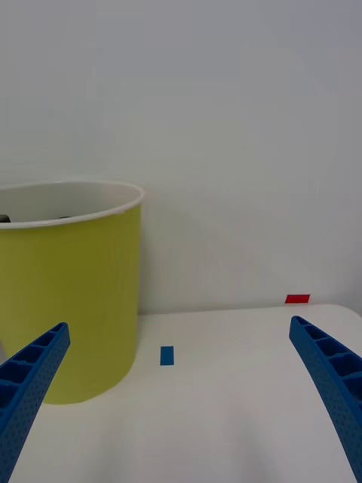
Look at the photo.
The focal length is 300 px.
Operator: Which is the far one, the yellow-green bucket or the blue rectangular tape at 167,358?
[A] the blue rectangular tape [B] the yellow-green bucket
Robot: A
